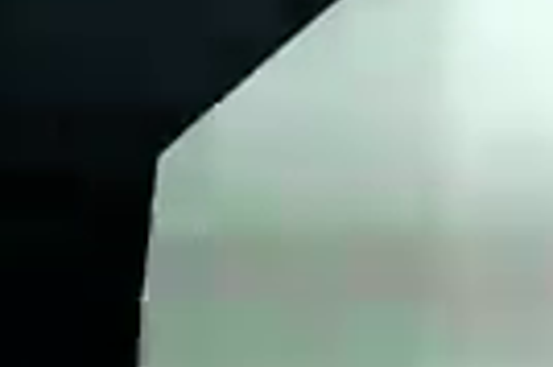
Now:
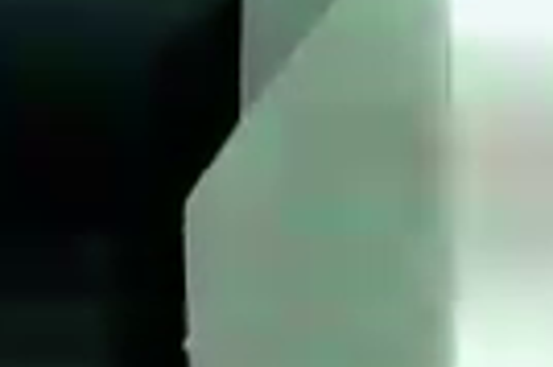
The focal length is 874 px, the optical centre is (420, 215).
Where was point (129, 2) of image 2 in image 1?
[233, 36]
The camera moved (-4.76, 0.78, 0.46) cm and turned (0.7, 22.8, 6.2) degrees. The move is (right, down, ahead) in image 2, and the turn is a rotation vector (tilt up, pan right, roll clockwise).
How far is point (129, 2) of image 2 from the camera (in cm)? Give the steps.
Same point in image 1: (233, 36)
Lens distortion: too large to triangulate
Depth by eye ~ 11.6 cm
